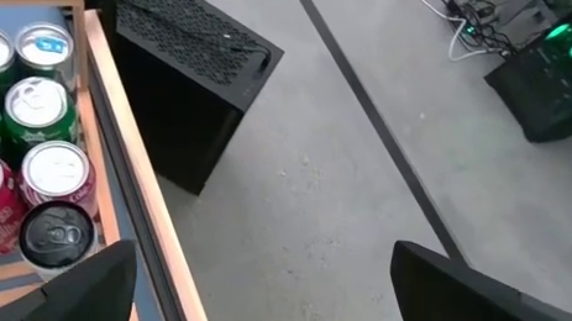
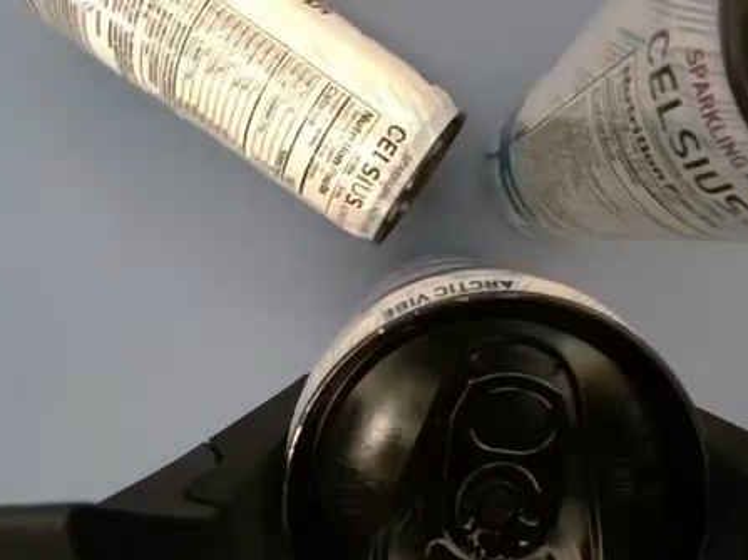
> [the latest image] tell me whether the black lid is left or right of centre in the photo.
right
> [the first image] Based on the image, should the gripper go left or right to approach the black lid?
left
